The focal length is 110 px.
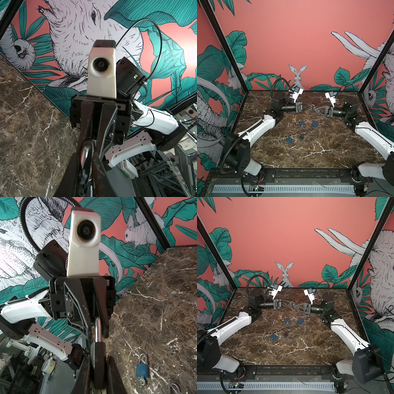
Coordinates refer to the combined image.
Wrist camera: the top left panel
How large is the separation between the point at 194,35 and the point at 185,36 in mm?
39

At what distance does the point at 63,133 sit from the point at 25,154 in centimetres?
22.5

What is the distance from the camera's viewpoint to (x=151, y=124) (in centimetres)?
35.6

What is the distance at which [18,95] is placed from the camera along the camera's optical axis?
1.533 feet

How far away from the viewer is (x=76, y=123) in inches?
7.72

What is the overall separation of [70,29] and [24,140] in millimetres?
539

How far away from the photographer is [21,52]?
1.938ft

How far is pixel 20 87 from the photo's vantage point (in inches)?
19.92

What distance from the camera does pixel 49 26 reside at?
551mm

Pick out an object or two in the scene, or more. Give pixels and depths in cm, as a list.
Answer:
- wall mural [192, 53]: 63.9 cm

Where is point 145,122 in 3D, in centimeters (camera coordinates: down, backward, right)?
(6.2, -33.8, 13.0)

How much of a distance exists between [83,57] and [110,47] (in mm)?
516

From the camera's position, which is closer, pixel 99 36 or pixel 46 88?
pixel 99 36

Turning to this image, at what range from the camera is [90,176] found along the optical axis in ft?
0.301

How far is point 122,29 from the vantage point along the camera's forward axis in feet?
1.890

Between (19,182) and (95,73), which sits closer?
(95,73)

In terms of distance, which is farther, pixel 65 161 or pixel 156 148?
pixel 65 161

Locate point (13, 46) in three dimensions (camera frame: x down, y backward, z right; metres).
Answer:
(-0.285, -0.576, -0.499)
